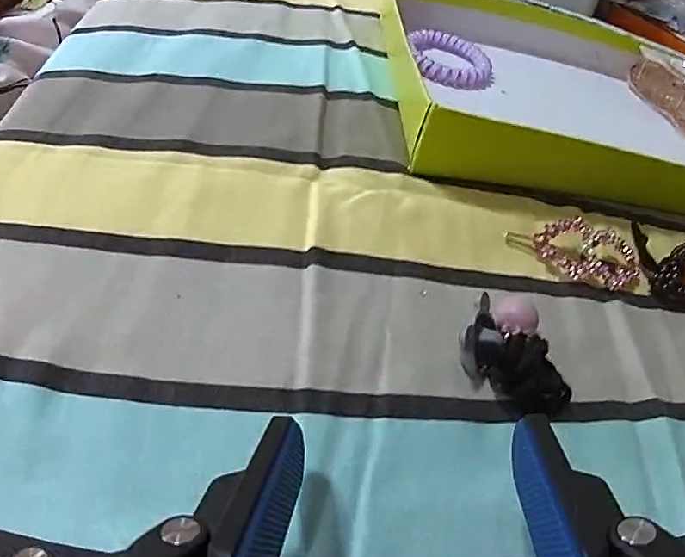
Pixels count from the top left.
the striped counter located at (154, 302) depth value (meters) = 0.158
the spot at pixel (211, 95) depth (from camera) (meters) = 0.227
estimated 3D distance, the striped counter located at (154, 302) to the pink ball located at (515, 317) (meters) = 0.115
